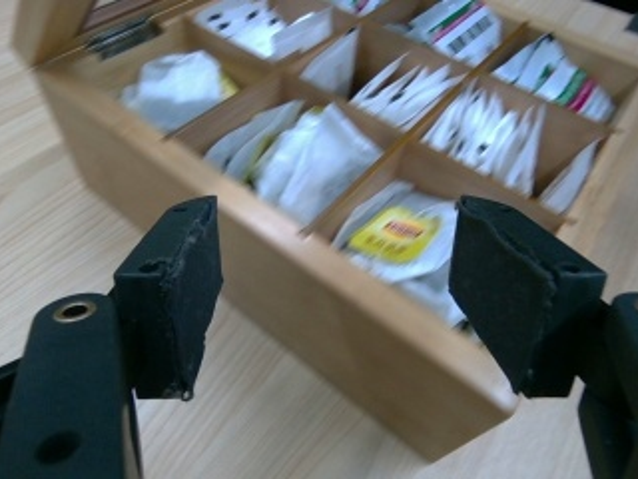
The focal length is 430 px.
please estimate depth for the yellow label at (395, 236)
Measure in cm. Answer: Looks like 16.4 centimetres.
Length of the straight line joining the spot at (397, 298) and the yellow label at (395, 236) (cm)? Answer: About 3.6 centimetres.
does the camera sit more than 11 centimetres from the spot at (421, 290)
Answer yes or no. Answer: yes
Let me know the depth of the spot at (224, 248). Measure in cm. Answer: Around 17.0 centimetres.
